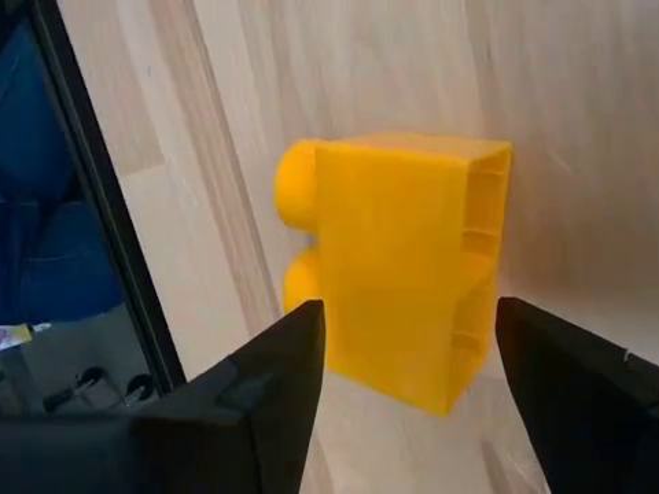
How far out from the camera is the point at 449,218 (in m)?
0.090

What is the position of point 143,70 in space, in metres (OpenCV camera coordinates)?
(-0.075, -0.072, 0.189)

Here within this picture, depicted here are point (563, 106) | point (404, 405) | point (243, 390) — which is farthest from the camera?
point (404, 405)

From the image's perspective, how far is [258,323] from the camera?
195 mm

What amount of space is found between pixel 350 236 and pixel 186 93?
0.109 metres

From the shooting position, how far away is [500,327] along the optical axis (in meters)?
0.104

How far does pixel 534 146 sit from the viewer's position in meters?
0.104

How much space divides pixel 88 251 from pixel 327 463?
0.690 meters

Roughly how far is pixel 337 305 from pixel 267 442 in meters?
0.054

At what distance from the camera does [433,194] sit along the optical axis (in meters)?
0.090

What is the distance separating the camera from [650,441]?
54mm

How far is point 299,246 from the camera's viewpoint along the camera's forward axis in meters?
0.165

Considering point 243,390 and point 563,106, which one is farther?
point 563,106

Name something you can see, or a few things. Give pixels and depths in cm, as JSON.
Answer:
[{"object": "yellow two-stud block", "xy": [400, 261], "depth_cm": 10.0}]

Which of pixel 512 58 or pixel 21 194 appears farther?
pixel 21 194

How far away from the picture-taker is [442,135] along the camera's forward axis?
0.118m

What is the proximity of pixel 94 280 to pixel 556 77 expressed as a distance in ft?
2.674

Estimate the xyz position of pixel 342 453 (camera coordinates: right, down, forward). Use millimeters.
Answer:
(6, 87, 189)
